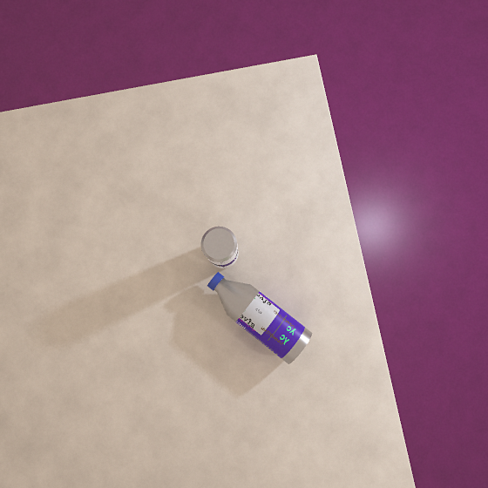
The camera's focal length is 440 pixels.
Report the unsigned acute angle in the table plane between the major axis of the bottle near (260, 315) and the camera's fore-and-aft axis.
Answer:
51 deg
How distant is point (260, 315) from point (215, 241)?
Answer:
14.5cm
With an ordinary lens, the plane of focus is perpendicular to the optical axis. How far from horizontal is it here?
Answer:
7 deg
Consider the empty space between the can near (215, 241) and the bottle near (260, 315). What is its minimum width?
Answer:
0.9cm
